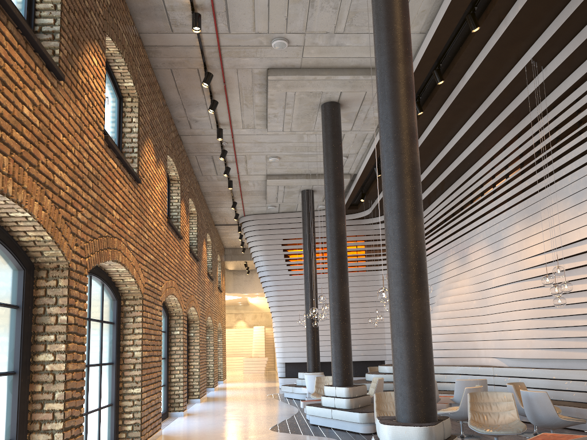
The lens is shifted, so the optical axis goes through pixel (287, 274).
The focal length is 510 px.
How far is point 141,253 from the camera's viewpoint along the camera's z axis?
24.5 feet

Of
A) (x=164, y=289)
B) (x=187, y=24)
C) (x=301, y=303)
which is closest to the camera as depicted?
(x=187, y=24)

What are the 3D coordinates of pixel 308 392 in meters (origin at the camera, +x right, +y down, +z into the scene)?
(0.54, 3.00, 12.89)

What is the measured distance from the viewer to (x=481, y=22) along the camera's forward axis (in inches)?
289

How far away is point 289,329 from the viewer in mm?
17709

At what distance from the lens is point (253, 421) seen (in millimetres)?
9804

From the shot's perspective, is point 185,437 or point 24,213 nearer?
point 24,213

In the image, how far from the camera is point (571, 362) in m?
8.59

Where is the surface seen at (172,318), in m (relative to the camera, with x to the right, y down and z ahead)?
(-2.55, 0.97, 11.22)

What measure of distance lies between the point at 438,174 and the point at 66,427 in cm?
1066

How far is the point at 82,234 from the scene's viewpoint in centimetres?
504

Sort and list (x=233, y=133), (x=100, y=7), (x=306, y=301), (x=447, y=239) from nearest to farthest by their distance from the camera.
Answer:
(x=100, y=7) < (x=233, y=133) < (x=447, y=239) < (x=306, y=301)

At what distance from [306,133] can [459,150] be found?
11.1ft

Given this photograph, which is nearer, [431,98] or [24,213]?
[24,213]

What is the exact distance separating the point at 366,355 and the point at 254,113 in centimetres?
1017

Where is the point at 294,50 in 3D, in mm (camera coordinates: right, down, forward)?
(108, -3614, 8130)

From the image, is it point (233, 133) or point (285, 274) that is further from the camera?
point (285, 274)

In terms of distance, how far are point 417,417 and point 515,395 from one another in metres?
3.90

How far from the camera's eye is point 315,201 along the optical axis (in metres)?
16.1

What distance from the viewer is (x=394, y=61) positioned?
16.3 ft

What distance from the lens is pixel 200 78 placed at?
8885 mm

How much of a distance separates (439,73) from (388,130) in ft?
14.3

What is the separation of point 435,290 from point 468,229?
104 inches
